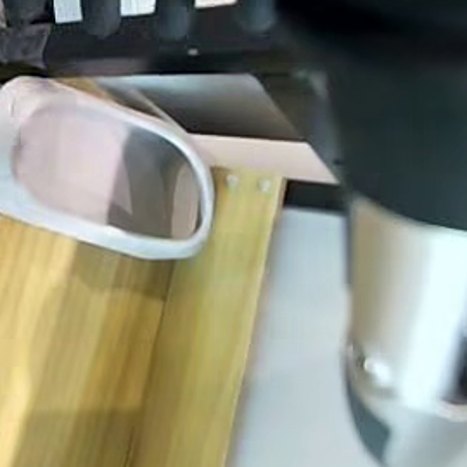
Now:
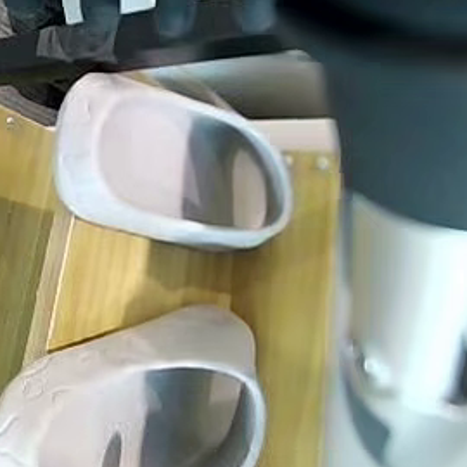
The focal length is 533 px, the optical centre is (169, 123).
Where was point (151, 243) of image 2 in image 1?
[77, 243]
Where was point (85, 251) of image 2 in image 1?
[5, 245]
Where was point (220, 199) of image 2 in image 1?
[156, 208]
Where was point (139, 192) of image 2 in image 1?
[62, 194]
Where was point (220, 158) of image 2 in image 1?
[160, 168]
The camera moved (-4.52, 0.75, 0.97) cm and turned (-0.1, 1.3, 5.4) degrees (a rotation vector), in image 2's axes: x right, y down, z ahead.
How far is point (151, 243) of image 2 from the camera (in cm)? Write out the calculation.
In image 1: (77, 243)
Lens distortion: small
Corrected for the turn = (77, 243) rotated by (0.1, -1.3, -5.4) degrees = (76, 251)
Disparity in x = 76 - 151 = -75 px
Pixels from centre = 76 - 169 = -93 px
Depth = (focal length × move right - pixels from centre × move ahead) / disparity = (533 × (-4.52) - (-93) × 0.97) / (-75) = (-2409.16 - (-90.21)) / (-75) = -2318.95 / (-75) = 30.9 cm
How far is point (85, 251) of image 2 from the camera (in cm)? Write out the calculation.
In image 1: (5, 245)
Lens distortion: small
Corrected for the turn = (5, 245) rotated by (0.1, -1.3, -5.4) degrees = (4, 260)
Disparity in x = 4 - 85 = -81 px
Pixels from centre = 4 - 169 = -165 px
Depth = (focal length × move right - pixels from centre × move ahead) / disparity = (533 × (-4.52) - (-165) × 0.97) / (-81) = (-2409.16 - (-160.05)) / (-81) = -2249.11 / (-81) = 27.8 cm
